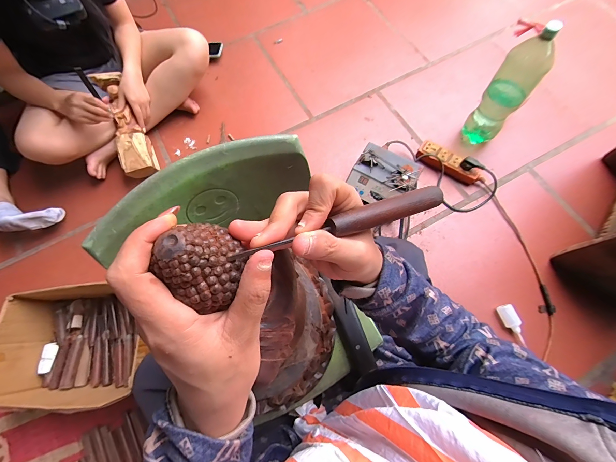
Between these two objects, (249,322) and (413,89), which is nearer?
(249,322)

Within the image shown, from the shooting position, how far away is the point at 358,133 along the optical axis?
0.910 metres

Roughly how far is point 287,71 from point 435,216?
0.742 meters

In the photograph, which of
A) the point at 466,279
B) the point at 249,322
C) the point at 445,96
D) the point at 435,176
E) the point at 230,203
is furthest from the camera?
the point at 445,96

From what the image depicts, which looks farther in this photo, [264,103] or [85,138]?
[264,103]

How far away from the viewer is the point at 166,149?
3.008 ft

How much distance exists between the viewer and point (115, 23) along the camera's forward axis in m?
0.804

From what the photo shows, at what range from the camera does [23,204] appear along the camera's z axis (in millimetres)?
848

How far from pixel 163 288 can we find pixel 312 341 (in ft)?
0.847

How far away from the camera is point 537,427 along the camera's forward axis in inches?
7.47

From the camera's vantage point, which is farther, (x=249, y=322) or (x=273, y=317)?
(x=273, y=317)

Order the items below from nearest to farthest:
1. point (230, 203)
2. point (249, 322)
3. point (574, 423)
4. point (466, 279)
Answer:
point (249, 322) < point (574, 423) < point (230, 203) < point (466, 279)

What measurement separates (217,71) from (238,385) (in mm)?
1116

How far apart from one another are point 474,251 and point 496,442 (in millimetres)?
641

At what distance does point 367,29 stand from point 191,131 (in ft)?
2.487

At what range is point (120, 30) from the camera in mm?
815

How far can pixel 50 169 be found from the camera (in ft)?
3.040

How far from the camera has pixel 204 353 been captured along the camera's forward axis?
15.3 cm

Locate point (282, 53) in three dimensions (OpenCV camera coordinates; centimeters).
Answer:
(-9.6, -68.0, 103.4)

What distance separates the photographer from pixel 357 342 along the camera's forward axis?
43.4cm

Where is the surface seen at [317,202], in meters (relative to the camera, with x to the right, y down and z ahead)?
(0.006, -0.019, 0.180)

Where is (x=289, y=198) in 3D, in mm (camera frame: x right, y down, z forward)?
(-13, -23, 188)

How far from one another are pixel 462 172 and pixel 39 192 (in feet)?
4.397
